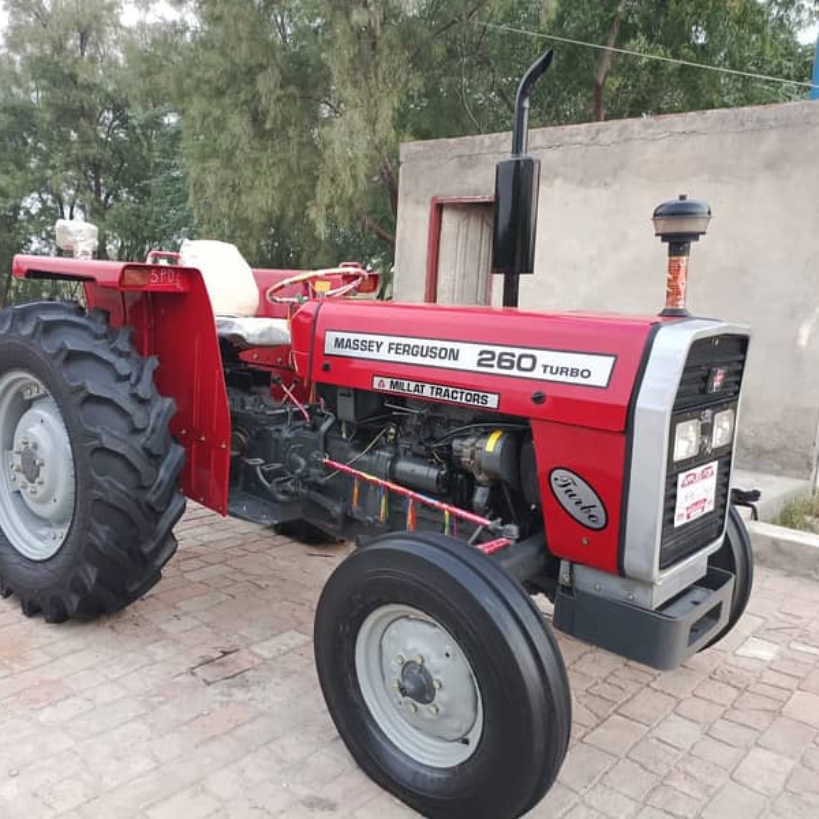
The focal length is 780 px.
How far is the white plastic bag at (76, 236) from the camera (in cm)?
344.1
